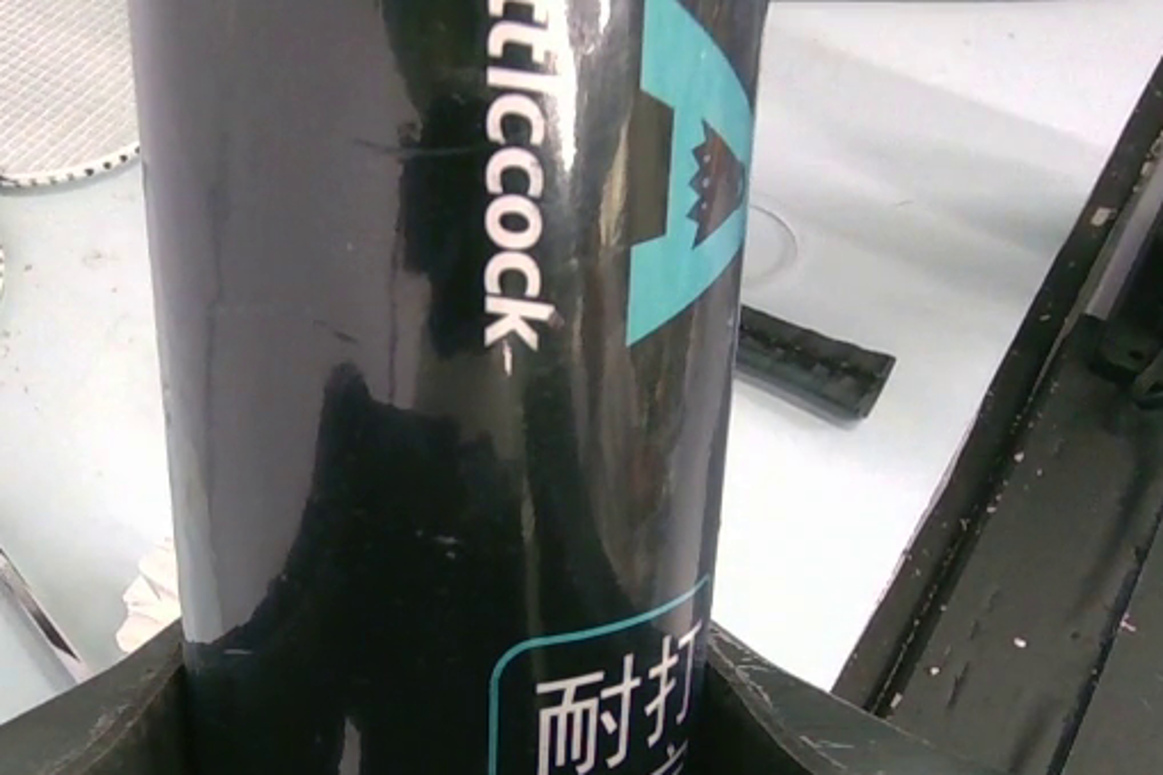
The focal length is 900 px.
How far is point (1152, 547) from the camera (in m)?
0.369
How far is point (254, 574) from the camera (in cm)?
8.7
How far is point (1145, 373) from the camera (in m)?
0.403
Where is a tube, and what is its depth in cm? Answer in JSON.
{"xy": [448, 177], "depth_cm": 7.1}
